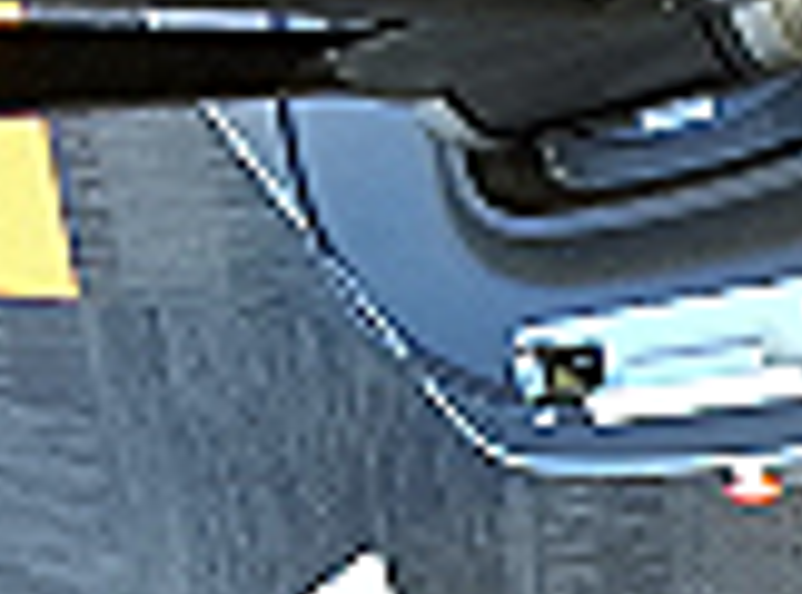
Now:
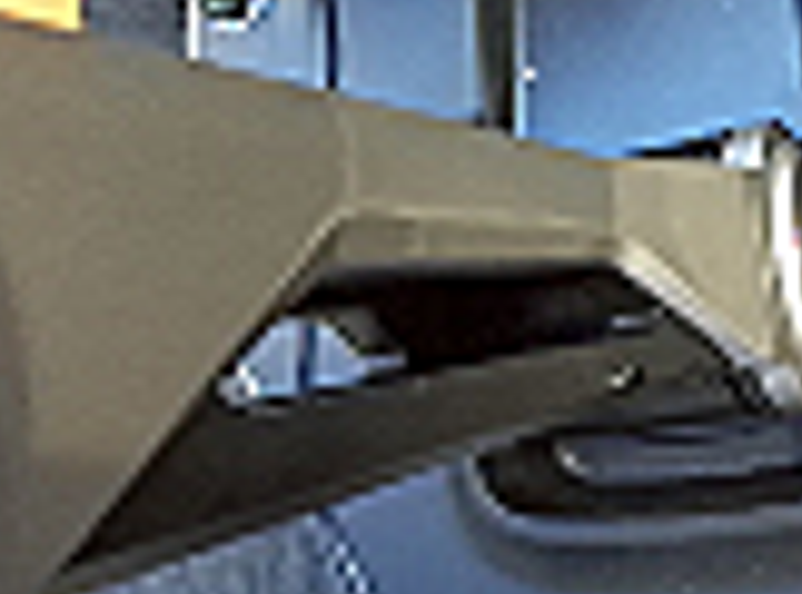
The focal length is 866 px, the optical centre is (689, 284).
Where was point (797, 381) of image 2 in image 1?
[776, 28]
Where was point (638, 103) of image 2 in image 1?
out of view
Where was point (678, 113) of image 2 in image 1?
out of view
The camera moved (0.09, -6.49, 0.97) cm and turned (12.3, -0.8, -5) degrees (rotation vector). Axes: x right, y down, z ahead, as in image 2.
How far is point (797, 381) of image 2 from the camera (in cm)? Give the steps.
Match in image 1: (776, 28)
Lens distortion: small
With the camera's turn undone = (776, 28) rotated by (-12.3, 0.8, 5) degrees = (798, 229)
Shift in y = 229 - 381 = -152 px
Pixels from centre = 229 - 284 = -55 px
Depth = (focal length * move down - pixels from centre * move ahead) / shift = (866 * (-6.49) - (-55) * 0.97) / (-152) = (-5620.34 - (-53.35)) / (-152) = -5566.99 / (-152) = 36.6 cm
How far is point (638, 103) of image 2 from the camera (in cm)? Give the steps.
Match in image 1: out of view, so can't triangulate
Estimated depth: about 49.4 cm
